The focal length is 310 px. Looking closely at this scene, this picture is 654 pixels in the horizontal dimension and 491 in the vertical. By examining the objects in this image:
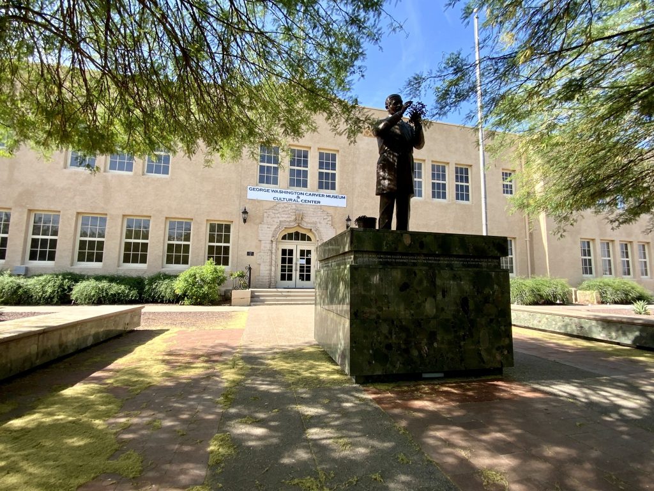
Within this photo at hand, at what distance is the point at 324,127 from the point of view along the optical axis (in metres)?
16.6

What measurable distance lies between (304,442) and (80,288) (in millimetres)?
13130

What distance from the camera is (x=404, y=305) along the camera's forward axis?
3619 millimetres

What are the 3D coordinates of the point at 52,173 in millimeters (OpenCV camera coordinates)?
(-12324, -3221, 13859)

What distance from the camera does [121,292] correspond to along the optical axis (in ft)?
39.9

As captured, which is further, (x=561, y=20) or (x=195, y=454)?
(x=561, y=20)

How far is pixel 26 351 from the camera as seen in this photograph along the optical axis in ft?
12.4

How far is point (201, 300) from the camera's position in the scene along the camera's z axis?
40.7 ft

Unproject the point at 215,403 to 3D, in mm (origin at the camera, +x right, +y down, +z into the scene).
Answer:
(-1045, 1483, 2900)

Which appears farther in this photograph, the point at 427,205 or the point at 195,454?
the point at 427,205

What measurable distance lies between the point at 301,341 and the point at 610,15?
7573mm

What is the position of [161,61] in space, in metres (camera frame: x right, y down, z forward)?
(-2.47, -2.75, 4.62)

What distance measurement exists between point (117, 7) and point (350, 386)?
16.8 ft

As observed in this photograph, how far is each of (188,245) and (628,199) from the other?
15753 mm

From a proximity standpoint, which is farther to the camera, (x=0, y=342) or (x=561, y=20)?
(x=561, y=20)

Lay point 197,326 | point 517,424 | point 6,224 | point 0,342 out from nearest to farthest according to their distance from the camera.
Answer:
point 517,424
point 0,342
point 197,326
point 6,224

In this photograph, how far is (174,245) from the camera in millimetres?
14648

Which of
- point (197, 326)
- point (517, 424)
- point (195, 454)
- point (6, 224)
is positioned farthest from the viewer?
point (6, 224)

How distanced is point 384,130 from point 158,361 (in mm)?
4633

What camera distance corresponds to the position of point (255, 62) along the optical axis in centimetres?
509

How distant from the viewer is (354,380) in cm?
354

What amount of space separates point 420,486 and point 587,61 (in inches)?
270

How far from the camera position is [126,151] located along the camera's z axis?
19.1ft
